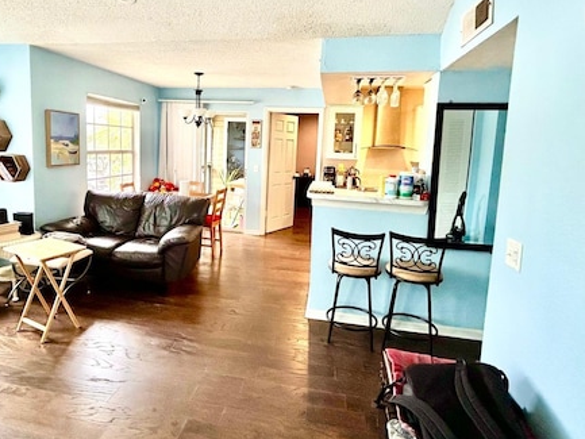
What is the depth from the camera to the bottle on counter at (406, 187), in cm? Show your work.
Edge pixels: (407, 173), (405, 198)
Real size across the line of sight ≈ 21.1 cm
Size in pixels = √((407 - 405)² + (198 - 173)²) = 25 px
Focal length ≈ 360 px
Depth = focal length × real size / size in pixels = 360 × 21.1 / 25 = 303.8 cm
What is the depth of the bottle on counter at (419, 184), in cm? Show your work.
Edge pixels: (421, 168), (420, 200)
Real size across the line of sight ≈ 27.1 cm
Size in pixels = √((421 - 420)² + (200 - 168)²) = 32 px
Depth = focal length × real size / size in pixels = 360 × 27.1 / 32 = 304.9 cm
